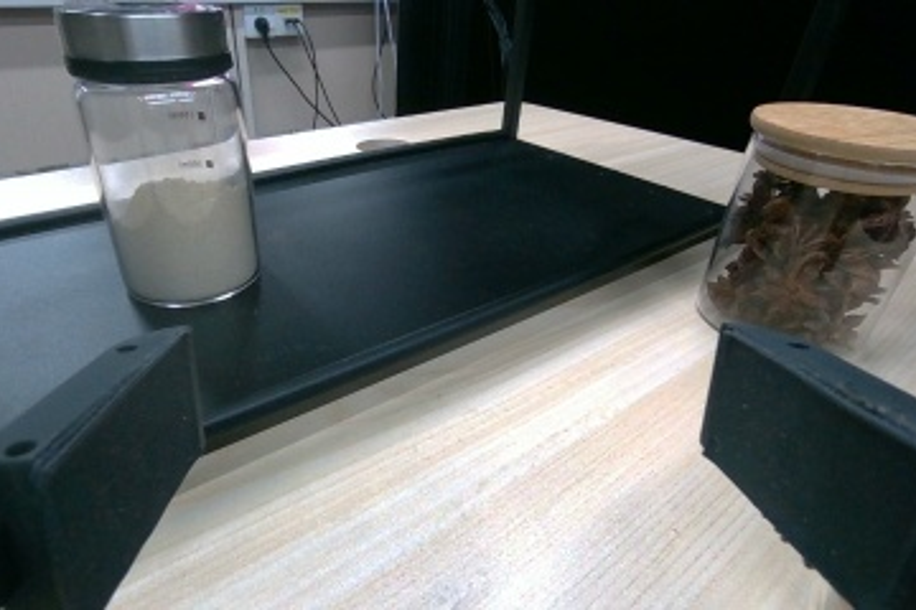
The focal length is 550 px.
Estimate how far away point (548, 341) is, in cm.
23.1
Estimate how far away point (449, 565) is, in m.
0.14
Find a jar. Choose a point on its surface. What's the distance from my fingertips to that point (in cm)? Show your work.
Where the fingertips would meet: pixel (456, 337), depth ≈ 11.2 cm
Jar: pixel (146, 49), depth ≈ 18.7 cm
Ahead = object depth - fingertip depth = 18.7 - 11.2 = 7.5 cm
Right of the fingertips ≈ -9.8 cm
Down from the fingertips ≈ -9.4 cm
Straight-line distance = √(ahead² + right² + down²) = √(7.5² + (-9.8)² + (-9.4)²) = 15.5 cm
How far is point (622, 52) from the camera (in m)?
1.00
